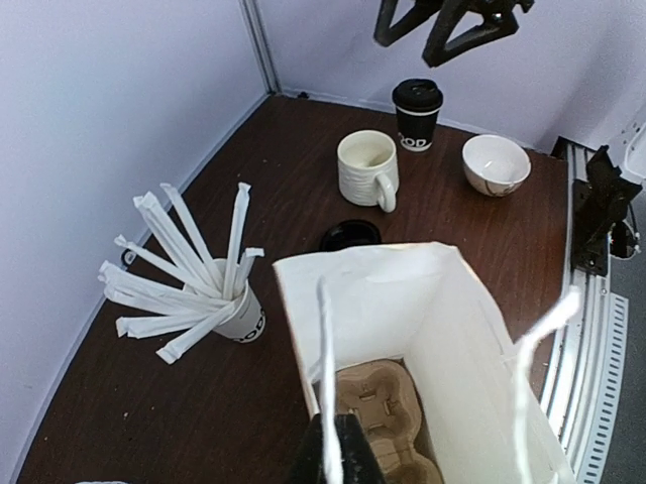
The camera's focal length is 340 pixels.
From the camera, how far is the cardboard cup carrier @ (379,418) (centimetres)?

34.7 centimetres

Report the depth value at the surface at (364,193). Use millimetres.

524 millimetres

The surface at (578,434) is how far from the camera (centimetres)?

31.9 centimetres

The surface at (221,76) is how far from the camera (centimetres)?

65.9 centimetres

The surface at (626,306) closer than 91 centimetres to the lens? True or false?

true

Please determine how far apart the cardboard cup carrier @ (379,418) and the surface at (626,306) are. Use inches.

16.7 inches

